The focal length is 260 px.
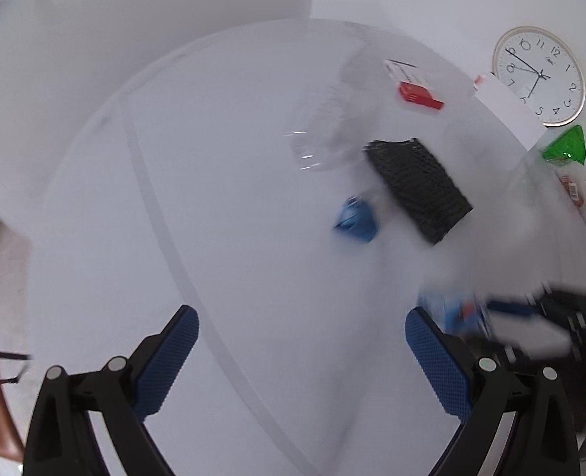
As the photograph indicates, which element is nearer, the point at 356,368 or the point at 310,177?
the point at 356,368

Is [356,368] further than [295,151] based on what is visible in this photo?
No

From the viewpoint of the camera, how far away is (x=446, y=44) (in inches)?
19.30

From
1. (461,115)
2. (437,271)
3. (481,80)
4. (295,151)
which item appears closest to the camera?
(437,271)

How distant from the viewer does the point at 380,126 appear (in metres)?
0.33

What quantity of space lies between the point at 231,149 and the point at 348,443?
13.06 inches

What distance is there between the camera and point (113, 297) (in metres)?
0.20

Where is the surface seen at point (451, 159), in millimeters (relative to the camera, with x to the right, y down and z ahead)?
(238, -119, 325)

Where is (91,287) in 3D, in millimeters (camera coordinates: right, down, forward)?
(-210, 51, 205)

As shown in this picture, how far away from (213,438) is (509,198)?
0.51m

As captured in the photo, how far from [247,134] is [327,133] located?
102mm

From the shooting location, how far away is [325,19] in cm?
55.0

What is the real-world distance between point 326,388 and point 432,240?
0.18 metres

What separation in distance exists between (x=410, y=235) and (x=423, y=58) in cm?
58.4

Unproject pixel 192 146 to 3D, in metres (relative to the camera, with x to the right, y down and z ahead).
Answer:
(-0.125, -0.112, 0.289)

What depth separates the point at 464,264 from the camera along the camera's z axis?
251 millimetres

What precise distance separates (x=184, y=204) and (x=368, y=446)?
29.7 centimetres

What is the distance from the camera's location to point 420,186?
0.27 metres

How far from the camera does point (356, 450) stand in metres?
0.17

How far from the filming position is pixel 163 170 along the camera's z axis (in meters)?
0.27

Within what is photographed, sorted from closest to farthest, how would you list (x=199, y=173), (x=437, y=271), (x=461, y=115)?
(x=437, y=271) < (x=199, y=173) < (x=461, y=115)

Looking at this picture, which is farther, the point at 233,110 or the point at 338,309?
the point at 233,110

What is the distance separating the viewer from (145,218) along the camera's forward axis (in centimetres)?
24.3
